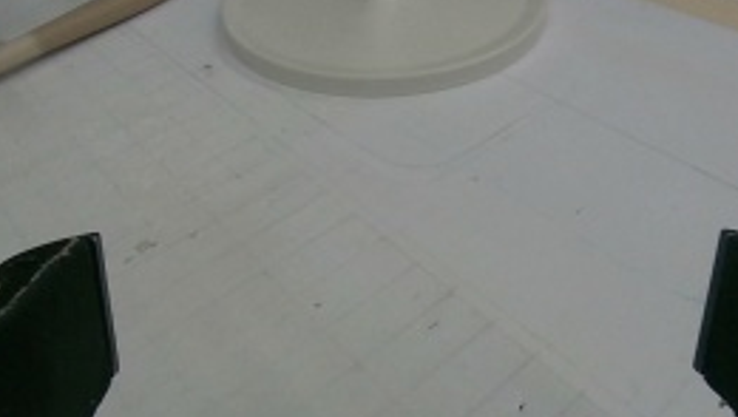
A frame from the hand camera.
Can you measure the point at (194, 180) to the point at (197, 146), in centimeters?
Roughly 2.7 centimetres.

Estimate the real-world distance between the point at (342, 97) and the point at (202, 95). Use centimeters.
Straight line: 8.0 centimetres.

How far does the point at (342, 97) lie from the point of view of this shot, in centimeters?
That's 33.5 centimetres.

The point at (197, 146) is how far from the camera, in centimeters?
The camera is 31.0 centimetres from the point at (197, 146).

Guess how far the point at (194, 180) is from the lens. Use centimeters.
Looks like 29.1 centimetres.

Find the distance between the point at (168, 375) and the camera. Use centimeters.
21.3 centimetres from the camera.

